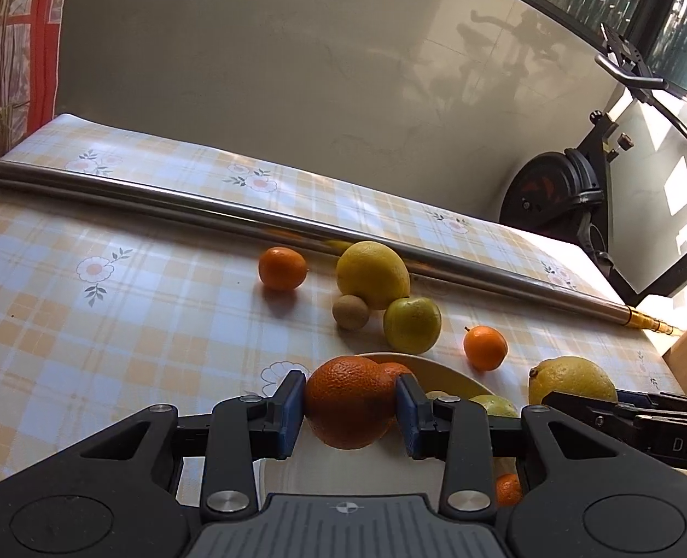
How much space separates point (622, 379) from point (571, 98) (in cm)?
144.1

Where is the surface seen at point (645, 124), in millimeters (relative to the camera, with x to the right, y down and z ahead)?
(1143, -591, 1154)

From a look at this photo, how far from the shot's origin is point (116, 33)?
1107 millimetres

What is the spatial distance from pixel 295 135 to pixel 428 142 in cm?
50.9

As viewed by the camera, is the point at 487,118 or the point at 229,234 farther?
the point at 487,118

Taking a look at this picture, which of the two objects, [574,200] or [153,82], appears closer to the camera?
[574,200]

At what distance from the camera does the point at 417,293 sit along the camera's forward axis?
397 millimetres

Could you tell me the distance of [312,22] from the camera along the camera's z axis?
1188 mm

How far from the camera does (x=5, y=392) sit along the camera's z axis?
17.9cm

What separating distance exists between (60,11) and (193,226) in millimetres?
780

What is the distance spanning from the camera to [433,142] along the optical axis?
150.0 centimetres

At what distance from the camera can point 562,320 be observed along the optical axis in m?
0.452

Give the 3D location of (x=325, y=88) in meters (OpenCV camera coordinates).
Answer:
(-0.065, -0.680, 1.345)

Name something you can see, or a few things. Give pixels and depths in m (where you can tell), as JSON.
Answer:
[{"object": "lemon", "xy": [371, 273], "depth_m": 0.325}, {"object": "green fruit", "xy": [493, 404]}, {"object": "long metal pole", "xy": [245, 212], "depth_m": 0.361}, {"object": "cream plate", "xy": [449, 375], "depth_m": 0.287}, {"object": "exercise bike", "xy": [574, 193], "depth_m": 1.163}, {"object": "green citrus", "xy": [411, 325], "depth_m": 0.304}]

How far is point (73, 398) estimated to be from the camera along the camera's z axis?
0.200 meters

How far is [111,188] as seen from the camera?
1.077 ft

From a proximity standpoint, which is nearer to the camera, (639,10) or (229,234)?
(229,234)

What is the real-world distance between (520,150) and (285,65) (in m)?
0.995
